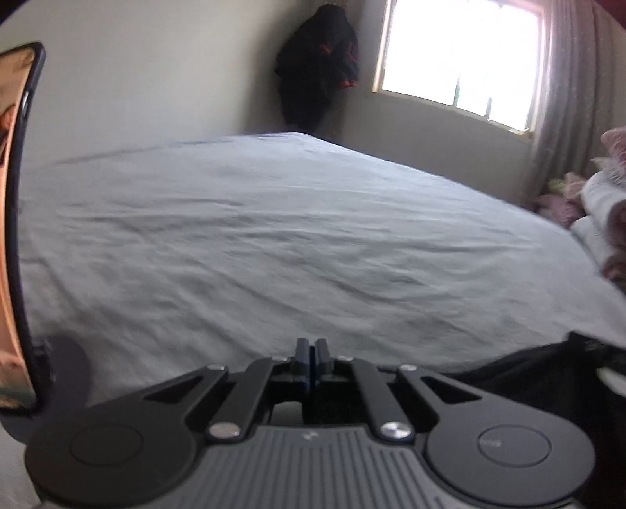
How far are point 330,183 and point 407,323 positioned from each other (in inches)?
12.21

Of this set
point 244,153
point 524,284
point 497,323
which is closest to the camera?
point 497,323

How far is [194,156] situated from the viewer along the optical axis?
1.478ft

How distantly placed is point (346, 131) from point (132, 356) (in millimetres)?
2487

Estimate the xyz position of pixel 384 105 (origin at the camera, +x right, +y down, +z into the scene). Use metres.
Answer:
(0.595, -1.371, 2.018)

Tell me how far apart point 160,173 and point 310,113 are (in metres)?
1.944

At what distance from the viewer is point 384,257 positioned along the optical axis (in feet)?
0.939

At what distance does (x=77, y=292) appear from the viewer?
0.153 meters

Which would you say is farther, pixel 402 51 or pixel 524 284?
pixel 402 51

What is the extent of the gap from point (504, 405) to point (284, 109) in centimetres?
229.6

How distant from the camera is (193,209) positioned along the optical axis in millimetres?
285

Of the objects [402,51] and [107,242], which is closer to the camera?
[107,242]

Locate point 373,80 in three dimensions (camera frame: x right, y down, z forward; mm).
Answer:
(512, -1588, 1960)

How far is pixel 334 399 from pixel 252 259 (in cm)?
15.6

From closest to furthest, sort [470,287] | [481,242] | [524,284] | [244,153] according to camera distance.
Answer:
[470,287]
[524,284]
[481,242]
[244,153]

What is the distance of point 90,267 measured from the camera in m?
0.176

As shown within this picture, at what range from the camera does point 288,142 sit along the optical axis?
2.314 ft

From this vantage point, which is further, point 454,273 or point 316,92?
point 316,92

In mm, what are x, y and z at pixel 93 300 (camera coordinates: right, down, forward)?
(-143, 16, 154)

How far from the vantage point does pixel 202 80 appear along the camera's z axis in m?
1.398

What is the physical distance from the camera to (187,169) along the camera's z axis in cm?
38.6

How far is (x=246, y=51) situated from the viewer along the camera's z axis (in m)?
1.524

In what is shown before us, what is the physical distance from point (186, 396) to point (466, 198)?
0.783 m
